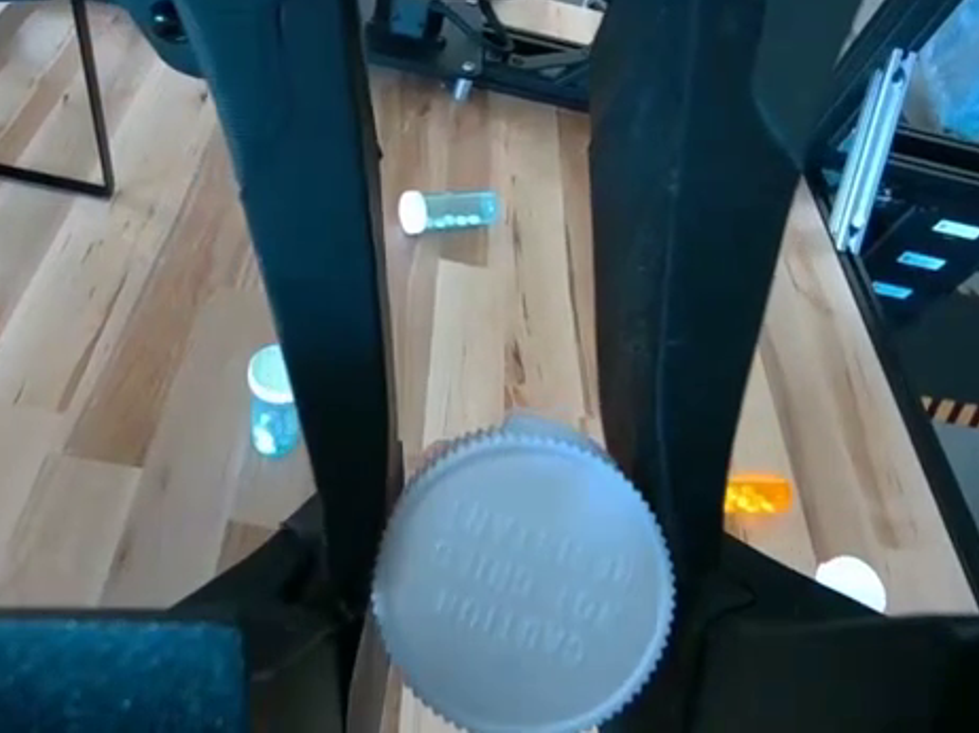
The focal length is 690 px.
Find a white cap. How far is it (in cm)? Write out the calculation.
Location: (526, 573)
Endpoints: (376, 578), (672, 578)
Size in the image = 672 − 376 = 296 px
Physical size ≈ 2.8 cm
Distance from the camera = focal length × physical size ÷ size in the image = 690 × 2.8 ÷ 296 = 6.5 cm
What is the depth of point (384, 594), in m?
0.065
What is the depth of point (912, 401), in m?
0.460
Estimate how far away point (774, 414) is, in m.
0.428
